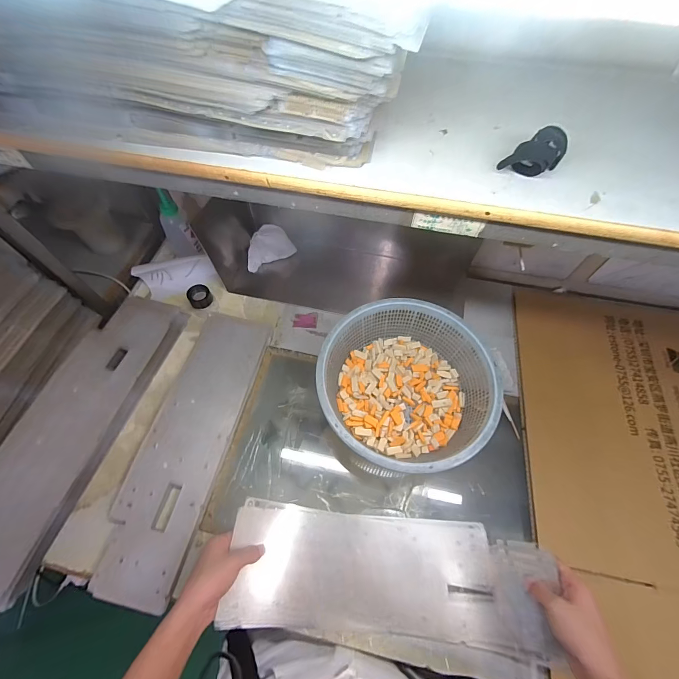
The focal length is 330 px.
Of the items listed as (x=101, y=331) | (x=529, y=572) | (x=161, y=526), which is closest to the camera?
(x=529, y=572)

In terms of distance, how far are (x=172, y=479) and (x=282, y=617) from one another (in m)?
0.223

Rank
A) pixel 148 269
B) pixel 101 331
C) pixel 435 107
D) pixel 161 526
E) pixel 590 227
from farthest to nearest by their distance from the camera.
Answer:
pixel 148 269, pixel 101 331, pixel 161 526, pixel 435 107, pixel 590 227

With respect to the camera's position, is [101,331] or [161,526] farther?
[101,331]

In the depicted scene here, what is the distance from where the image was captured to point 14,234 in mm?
452

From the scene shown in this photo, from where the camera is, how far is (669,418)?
19.72 inches

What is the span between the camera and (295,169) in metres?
0.277

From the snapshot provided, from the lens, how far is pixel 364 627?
1.331 ft

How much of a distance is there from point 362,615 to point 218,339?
0.446m

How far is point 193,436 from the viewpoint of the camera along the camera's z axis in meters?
0.487

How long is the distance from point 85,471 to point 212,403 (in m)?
0.177

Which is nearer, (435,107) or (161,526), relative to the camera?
(435,107)

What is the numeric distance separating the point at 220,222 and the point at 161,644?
1.957 feet

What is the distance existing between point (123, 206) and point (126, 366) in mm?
353

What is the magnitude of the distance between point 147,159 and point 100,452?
0.401m

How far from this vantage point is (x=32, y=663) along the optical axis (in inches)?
40.32

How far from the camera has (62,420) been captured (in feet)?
1.515

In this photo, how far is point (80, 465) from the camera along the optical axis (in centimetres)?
44.4

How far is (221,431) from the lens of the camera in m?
0.498

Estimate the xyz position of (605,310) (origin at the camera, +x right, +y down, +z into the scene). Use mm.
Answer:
(484, -54, 597)

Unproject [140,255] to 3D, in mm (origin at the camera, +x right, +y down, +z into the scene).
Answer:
(-415, -175, 687)

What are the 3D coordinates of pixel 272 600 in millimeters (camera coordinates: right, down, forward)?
(-81, 312, 400)

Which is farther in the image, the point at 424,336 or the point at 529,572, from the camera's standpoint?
the point at 424,336
